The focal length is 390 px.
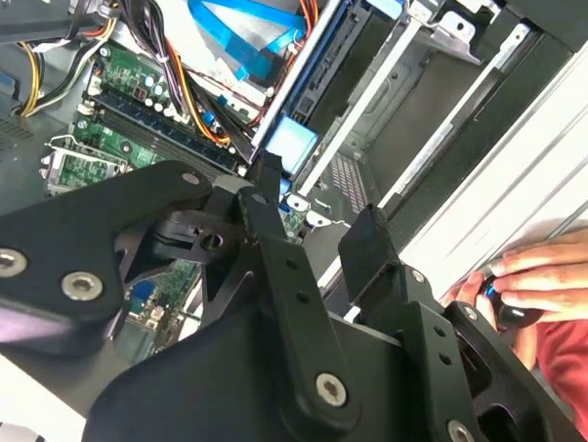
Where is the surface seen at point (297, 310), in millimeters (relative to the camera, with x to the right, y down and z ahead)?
(1, 17, 74)

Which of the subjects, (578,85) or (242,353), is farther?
(578,85)

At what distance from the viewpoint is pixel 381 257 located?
0.127 m

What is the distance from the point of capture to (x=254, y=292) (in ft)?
0.280

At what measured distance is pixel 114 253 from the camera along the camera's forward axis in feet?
0.237

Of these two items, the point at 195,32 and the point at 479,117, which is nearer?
the point at 479,117

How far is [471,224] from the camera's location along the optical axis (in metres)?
0.413

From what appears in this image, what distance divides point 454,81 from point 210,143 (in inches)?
8.12

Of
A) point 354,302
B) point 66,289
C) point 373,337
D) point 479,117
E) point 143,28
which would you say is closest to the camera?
point 66,289

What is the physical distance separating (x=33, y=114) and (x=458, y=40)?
0.359 m

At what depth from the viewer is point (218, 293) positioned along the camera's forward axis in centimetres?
10.3

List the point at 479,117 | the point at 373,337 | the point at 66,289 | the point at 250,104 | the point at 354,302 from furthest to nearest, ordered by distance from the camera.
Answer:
the point at 250,104, the point at 479,117, the point at 354,302, the point at 373,337, the point at 66,289

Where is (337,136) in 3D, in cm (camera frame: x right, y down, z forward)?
(2.4, -4.6, 21.2)

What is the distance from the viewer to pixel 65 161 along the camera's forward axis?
0.374 metres

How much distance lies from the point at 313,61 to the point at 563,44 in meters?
0.113

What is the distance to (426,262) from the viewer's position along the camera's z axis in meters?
0.440

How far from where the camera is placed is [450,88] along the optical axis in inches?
9.47

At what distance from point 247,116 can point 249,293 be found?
9.51 inches

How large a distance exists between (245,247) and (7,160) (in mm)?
293

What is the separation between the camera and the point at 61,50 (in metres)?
0.332

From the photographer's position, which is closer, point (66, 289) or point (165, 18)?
point (66, 289)

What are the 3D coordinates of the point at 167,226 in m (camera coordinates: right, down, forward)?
(-0.031, 0.001, 0.096)
